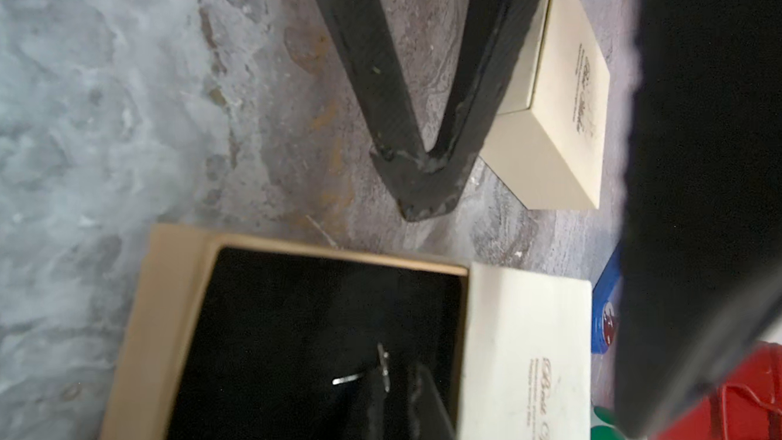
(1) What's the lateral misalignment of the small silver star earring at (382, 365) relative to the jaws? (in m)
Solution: left 0.005 meters
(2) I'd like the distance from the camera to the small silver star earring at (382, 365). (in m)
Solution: ~0.092 meters
